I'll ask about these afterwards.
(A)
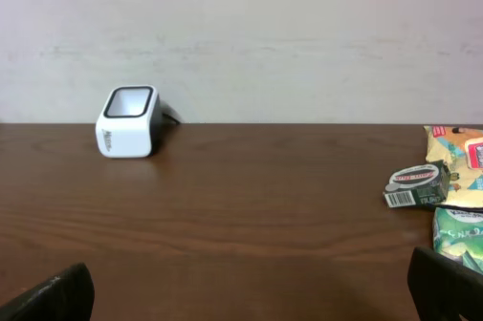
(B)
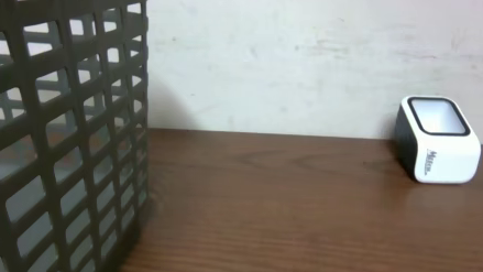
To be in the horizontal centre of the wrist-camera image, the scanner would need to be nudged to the left.
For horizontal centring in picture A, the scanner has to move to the right.
